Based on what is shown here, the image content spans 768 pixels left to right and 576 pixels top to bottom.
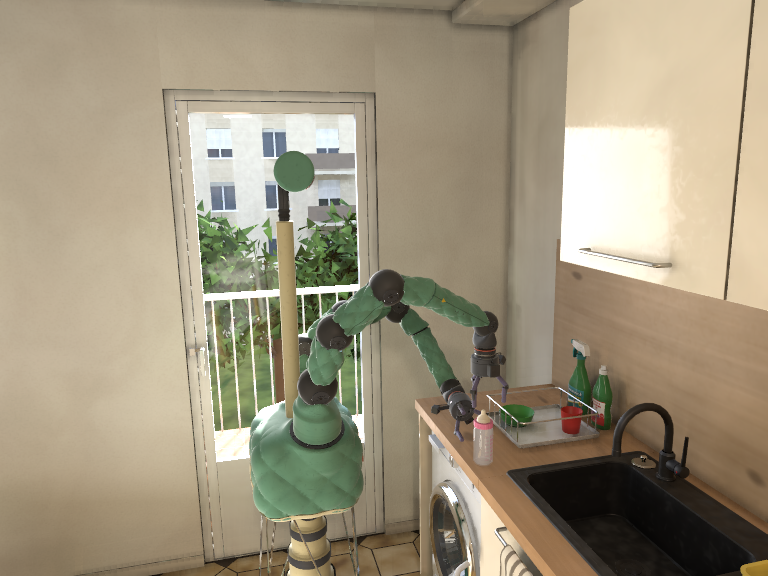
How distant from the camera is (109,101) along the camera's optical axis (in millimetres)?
2221

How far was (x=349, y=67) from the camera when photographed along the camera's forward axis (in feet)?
7.93

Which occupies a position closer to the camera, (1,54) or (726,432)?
(726,432)

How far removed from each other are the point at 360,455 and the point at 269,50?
166.3cm

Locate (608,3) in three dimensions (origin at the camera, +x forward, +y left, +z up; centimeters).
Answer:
(140.1, -55.9, 70.9)

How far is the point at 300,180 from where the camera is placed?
5.204ft

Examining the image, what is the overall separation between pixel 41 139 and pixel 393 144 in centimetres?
141.7

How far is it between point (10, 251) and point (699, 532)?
8.354 ft

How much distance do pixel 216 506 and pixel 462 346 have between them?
1.39 metres

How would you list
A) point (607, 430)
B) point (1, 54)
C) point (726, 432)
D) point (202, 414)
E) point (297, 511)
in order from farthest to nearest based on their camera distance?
point (202, 414)
point (1, 54)
point (607, 430)
point (297, 511)
point (726, 432)

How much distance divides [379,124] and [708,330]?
61.24 inches

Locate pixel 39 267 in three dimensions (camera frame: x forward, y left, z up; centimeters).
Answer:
(226.6, 138.9, 8.3)

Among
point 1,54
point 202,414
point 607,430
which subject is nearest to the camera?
point 607,430

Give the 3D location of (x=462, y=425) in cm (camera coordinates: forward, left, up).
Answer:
(201.6, -28.2, -49.3)

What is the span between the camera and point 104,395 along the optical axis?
95.01 inches

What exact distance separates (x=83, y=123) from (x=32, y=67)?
257mm

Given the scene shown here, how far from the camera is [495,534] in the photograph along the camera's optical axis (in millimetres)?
1518

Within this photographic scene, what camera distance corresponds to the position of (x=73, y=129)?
220.8 centimetres

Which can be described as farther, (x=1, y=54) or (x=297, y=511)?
(x=1, y=54)

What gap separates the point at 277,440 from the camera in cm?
166.9

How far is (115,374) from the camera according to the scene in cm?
240.9

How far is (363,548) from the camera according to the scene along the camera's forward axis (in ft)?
9.04

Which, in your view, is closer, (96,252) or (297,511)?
(297,511)
